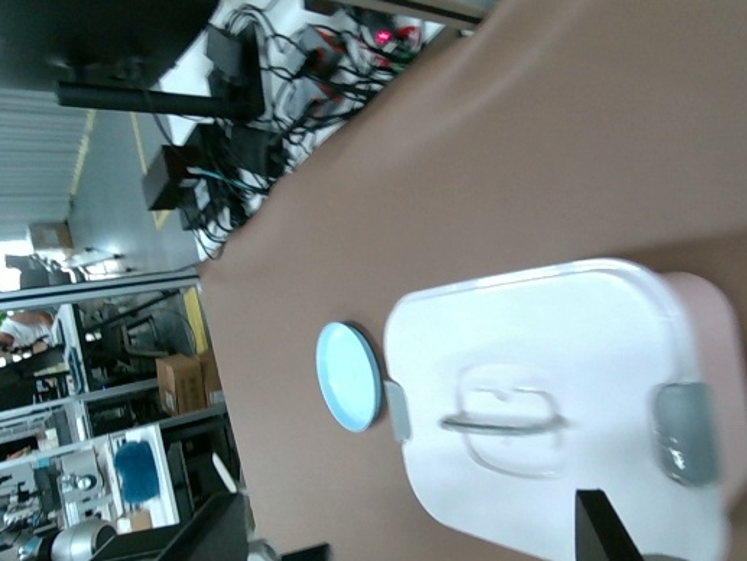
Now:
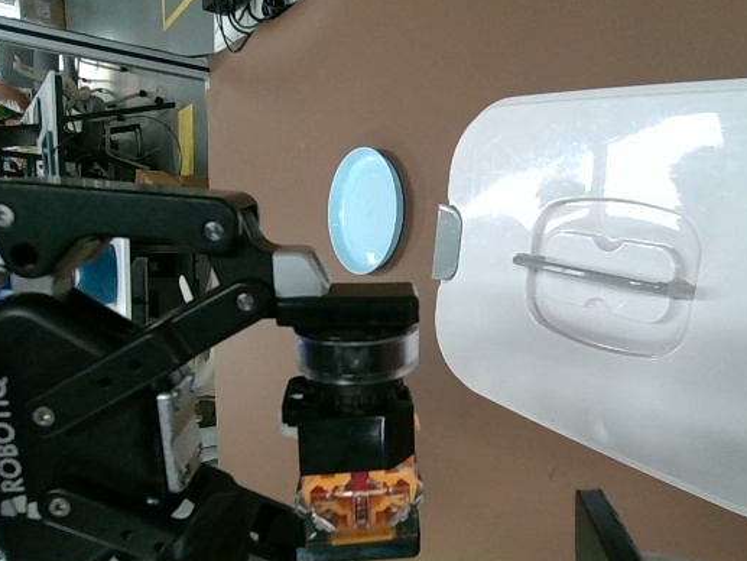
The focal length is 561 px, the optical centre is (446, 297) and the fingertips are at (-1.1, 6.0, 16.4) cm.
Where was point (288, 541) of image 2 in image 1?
out of view
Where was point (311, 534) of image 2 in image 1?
out of view
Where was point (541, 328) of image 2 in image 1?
[478, 467]
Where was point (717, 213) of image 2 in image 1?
[560, 364]
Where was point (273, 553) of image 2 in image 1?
out of view
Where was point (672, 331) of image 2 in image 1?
[561, 454]
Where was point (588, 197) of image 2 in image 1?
[483, 362]
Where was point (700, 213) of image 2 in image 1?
[550, 365]
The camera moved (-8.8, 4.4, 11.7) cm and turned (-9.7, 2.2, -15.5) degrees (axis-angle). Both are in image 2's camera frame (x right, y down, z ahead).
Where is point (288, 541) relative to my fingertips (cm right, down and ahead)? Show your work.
In image 1: out of view, so can't triangulate
Depth: about 16.1 cm
Right of the camera = (x - centre x) * depth / focal length = (288 - 446) * 16.1 / 561 = -4.5 cm
Down from the camera = (y - centre y) * depth / focal length = (541 - 297) * 16.1 / 561 = 7.0 cm
From the fingertips = (right, down, depth) - fingertips = (-4.5, 7.0, 16.1) - (-1.1, 6.0, 16.4) = (-3.4, 1.0, -0.3) cm
Between the fingers? maybe
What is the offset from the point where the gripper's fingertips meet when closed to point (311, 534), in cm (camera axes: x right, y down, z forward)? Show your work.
In image 1: out of view, so can't triangulate
Depth: about 14.4 cm
Right of the camera = (x - centre x) * depth / focal length = (311 - 446) * 14.4 / 561 = -3.5 cm
Down from the camera = (y - centre y) * depth / focal length = (534 - 297) * 14.4 / 561 = 6.1 cm
From the fingertips = (right, down, depth) - fingertips = (-3.5, 6.1, 14.4) - (-1.1, 6.0, 16.4) = (-2.4, 0.1, -2.0) cm
Between the fingers? maybe
